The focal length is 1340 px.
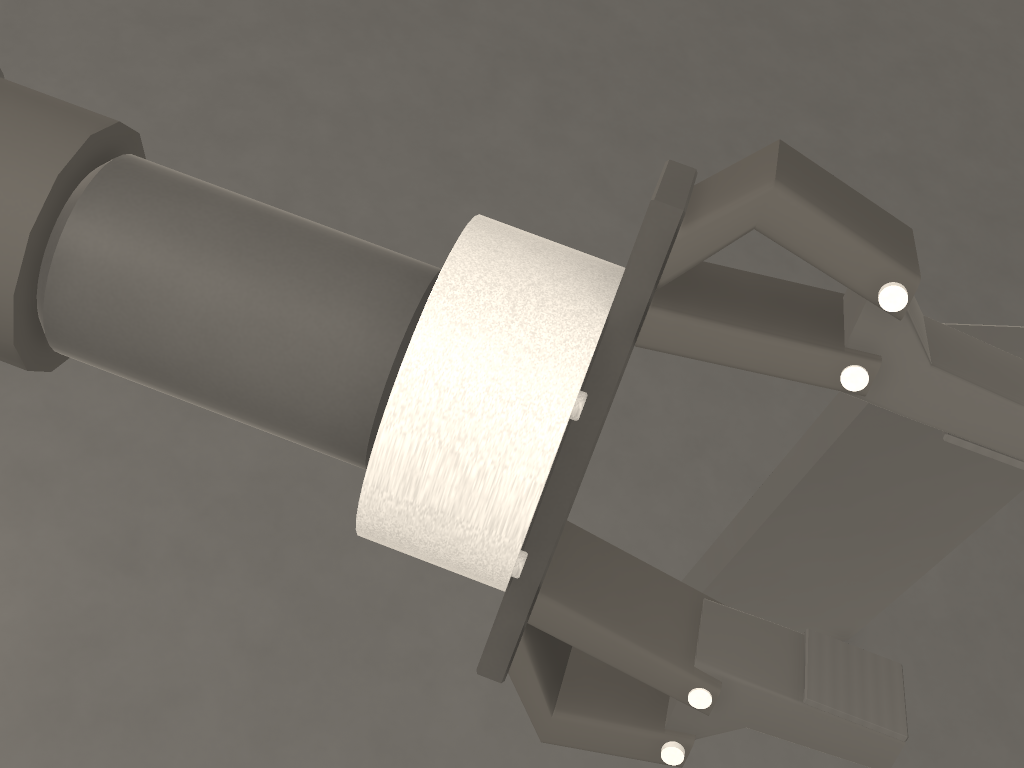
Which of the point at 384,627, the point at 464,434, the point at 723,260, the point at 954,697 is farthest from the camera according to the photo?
the point at 723,260

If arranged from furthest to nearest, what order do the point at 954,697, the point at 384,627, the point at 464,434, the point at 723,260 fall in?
the point at 723,260
the point at 954,697
the point at 384,627
the point at 464,434

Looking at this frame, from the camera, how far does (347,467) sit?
1499mm

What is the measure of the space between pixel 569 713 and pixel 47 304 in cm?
12.5

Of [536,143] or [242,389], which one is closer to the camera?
[242,389]

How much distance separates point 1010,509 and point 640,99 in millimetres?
772

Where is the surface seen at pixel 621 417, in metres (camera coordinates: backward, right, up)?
(-1.635, 0.133, -0.041)

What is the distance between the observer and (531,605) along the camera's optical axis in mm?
254

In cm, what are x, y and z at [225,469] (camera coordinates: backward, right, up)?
(-145.9, -31.2, -9.3)

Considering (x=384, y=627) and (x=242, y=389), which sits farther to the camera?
(x=384, y=627)

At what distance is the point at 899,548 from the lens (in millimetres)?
1327

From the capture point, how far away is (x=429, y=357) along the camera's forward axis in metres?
0.220

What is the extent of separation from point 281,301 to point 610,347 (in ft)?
0.189

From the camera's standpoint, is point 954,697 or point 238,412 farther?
point 954,697

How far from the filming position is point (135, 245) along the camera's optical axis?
0.235 m

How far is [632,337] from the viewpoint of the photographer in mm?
226

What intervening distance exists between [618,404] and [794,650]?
4.534 ft

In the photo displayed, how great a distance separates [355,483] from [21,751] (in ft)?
1.440

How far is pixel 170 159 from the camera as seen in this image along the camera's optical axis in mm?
1676

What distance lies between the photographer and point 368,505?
23.0 centimetres

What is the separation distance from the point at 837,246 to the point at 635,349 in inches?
58.75

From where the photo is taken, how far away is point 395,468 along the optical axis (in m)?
0.223

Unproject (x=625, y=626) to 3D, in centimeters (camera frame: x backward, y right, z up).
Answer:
(-25.3, 2.1, -4.6)
